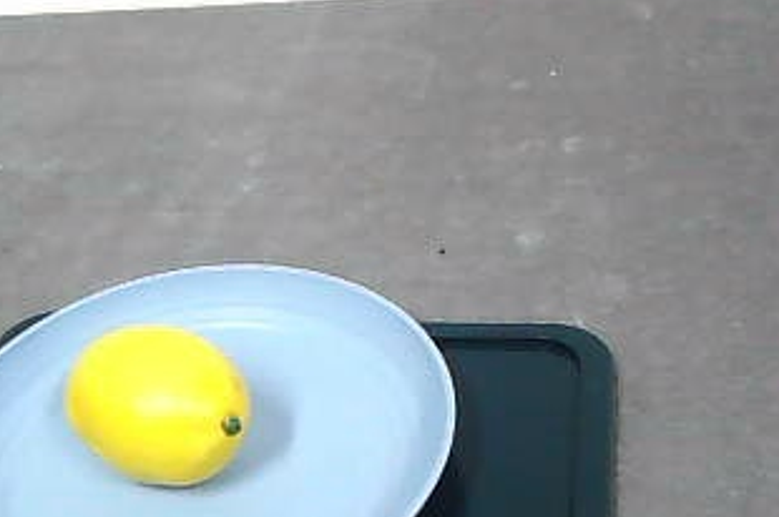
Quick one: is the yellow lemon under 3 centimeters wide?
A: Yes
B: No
B: No
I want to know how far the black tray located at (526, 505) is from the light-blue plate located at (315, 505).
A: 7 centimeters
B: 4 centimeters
A: 7 centimeters
